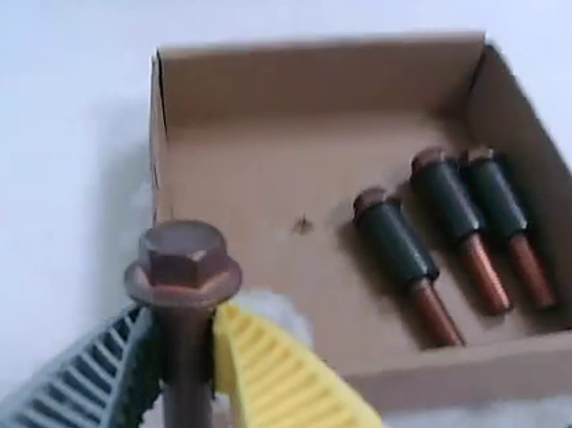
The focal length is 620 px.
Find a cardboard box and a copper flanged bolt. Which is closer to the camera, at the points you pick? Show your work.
Cardboard box: at (271, 134), depth ≈ 29.8 cm
Copper flanged bolt: at (435, 179), depth ≈ 25.8 cm
Comparison: 25.8 < 29.8
Closer: copper flanged bolt
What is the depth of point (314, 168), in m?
0.291
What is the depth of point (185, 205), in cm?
27.6
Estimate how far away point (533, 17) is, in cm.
36.2
